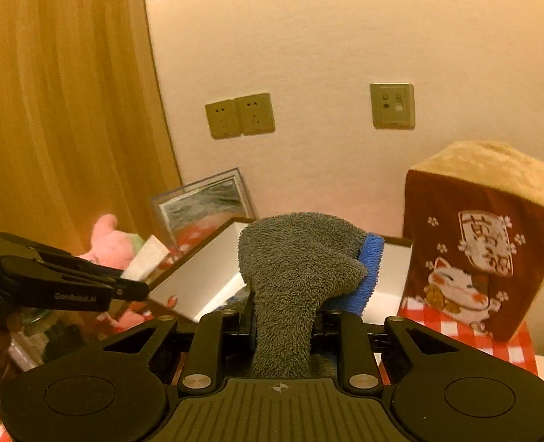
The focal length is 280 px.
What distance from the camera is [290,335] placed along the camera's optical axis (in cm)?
9.1

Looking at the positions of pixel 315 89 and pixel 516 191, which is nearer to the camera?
pixel 516 191

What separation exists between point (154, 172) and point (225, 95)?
0.259 meters

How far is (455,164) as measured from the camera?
1.048 ft

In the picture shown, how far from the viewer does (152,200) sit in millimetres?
575

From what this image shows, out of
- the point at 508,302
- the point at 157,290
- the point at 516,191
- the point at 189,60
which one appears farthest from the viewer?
the point at 189,60

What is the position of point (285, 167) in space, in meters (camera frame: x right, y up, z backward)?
(0.030, 0.121, -0.632)

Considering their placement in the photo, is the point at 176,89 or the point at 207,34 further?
the point at 176,89

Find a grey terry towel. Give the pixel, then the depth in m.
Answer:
(295, 265), 0.112 m

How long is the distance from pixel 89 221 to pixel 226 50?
1.548 ft

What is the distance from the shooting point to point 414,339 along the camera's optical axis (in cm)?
7.5

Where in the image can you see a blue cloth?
(372, 273)

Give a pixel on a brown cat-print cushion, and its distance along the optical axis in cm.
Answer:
[482, 242], 28.6 cm

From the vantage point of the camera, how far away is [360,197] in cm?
59.3

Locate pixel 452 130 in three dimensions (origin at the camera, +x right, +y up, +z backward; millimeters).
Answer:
(343, 178, -444)

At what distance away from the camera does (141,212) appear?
638 mm

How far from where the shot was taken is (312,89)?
1.722ft

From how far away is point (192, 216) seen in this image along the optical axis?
0.612 metres

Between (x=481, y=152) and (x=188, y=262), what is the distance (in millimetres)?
506

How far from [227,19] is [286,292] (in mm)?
633
